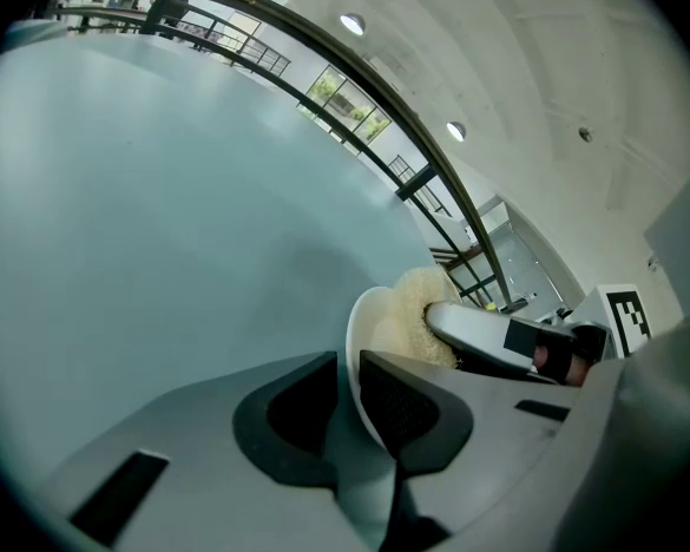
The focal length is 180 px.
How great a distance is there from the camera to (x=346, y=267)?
0.188 m

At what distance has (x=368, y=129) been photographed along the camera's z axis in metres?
4.970

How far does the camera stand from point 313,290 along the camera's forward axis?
0.142 meters

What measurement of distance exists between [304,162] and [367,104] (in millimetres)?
6850

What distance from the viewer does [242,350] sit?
0.086 m

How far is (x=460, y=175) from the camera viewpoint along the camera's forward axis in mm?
3777

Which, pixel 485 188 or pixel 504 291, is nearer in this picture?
pixel 504 291

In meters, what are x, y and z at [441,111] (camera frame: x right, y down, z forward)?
(3.066, -5.167, 3.884)

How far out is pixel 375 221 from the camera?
12.87 inches

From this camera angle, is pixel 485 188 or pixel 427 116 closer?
pixel 485 188

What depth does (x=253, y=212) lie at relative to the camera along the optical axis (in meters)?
0.136

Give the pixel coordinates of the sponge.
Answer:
[418,321]

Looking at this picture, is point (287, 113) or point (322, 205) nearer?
point (322, 205)

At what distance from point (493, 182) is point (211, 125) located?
4.994 m

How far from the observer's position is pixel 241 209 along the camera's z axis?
0.419 feet

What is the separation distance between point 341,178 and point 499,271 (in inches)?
71.51

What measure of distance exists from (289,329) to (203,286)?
58 mm

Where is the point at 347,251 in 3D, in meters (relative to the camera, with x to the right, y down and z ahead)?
(0.003, -0.028, 0.206)
